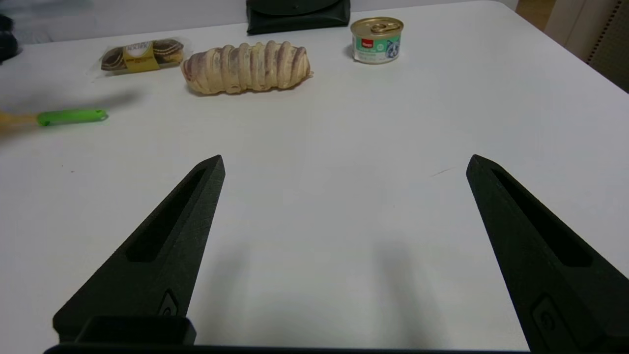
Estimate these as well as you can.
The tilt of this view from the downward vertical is 47°.
